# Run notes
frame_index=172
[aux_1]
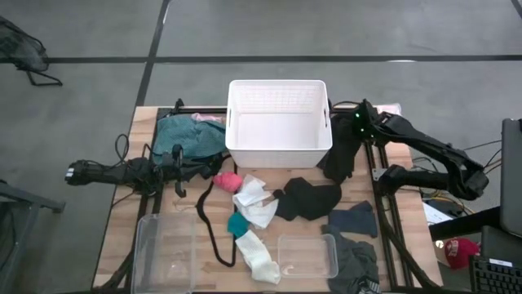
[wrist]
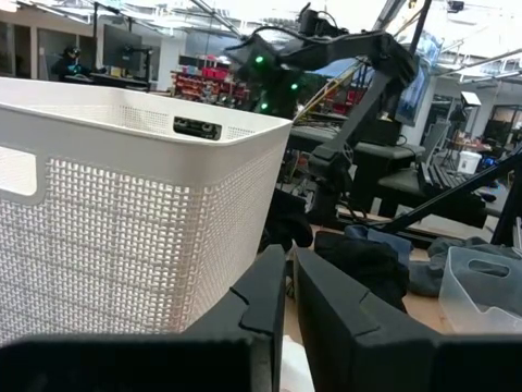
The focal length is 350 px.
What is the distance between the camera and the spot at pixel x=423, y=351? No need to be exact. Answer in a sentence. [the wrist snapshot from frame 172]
It's 0.04 m away.
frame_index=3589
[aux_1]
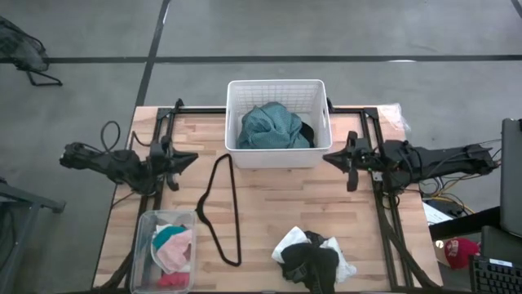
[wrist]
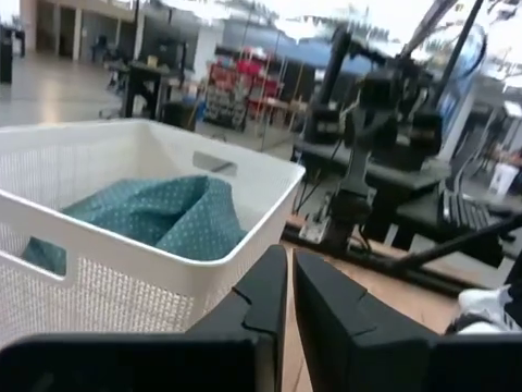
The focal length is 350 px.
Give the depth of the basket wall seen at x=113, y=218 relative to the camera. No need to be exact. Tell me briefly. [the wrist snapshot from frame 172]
Roughly 0.20 m.
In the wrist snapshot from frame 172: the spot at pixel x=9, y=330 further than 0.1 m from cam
Yes.
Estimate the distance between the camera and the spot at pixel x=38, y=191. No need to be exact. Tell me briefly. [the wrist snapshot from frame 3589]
Around 0.42 m.
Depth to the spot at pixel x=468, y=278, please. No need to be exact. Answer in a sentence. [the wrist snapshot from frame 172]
It's roughly 0.50 m from the lens.
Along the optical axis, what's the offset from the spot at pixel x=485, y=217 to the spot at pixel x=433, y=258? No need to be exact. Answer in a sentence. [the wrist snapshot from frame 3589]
I'd say -0.21 m.
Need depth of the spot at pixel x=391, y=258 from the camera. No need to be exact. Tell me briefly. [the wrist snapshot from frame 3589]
0.71 m.
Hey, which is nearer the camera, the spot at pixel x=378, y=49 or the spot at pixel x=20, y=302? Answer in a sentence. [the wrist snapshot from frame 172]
The spot at pixel x=20, y=302 is closer to the camera.
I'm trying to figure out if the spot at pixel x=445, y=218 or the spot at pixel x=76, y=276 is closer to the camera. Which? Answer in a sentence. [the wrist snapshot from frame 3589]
The spot at pixel x=76, y=276 is nearer.
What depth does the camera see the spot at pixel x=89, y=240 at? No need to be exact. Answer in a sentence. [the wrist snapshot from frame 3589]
I'd say 0.22 m.
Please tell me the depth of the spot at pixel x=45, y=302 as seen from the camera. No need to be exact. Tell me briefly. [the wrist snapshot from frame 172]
Roughly 0.23 m.
